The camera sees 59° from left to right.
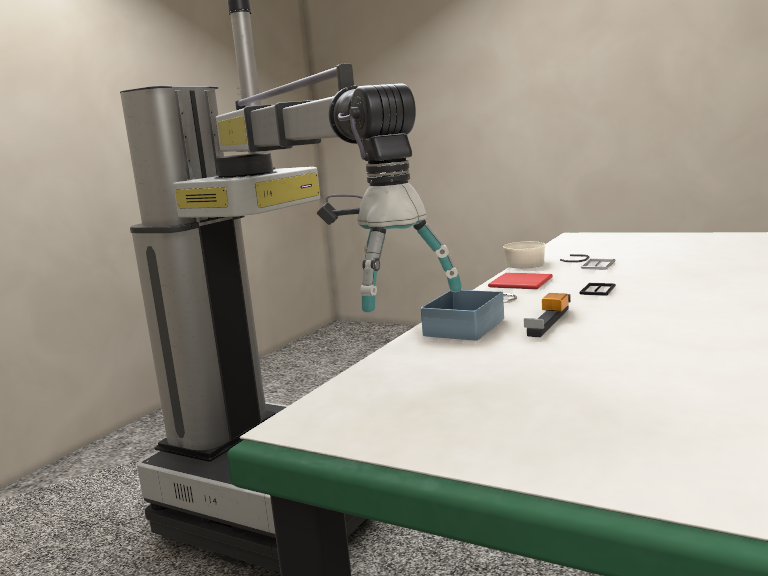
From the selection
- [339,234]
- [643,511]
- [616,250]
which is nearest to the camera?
[643,511]

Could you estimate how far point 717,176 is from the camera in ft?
9.65

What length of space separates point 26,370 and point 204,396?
3.144ft

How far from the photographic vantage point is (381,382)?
3.150 feet

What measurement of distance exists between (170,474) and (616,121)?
7.875ft

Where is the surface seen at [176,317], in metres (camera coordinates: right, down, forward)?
(-0.553, 0.079, 1.826)

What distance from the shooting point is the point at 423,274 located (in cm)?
376.9

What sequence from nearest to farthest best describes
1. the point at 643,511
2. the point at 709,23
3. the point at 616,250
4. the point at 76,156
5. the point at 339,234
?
the point at 643,511 → the point at 616,250 → the point at 76,156 → the point at 709,23 → the point at 339,234

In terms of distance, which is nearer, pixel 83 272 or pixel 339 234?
pixel 83 272

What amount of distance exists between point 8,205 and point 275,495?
6.678 ft

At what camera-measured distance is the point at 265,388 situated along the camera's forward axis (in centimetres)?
310.5

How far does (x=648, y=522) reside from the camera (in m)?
0.59

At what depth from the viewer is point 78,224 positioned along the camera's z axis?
2.60 meters

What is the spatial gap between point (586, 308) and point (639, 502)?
25.59 inches

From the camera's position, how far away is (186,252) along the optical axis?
5.893 ft

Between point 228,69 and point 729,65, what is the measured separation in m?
2.21

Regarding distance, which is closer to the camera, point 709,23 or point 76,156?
point 76,156

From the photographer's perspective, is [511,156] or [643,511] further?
[511,156]

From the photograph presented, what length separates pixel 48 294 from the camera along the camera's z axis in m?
2.50

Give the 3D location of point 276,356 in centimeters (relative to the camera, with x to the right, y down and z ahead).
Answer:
(-55.7, 35.5, 354.6)

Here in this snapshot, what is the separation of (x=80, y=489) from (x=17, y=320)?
630mm

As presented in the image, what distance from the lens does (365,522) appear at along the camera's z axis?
197.5 cm

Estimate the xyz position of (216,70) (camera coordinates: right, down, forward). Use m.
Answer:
(-0.781, -1.014, 3.193)
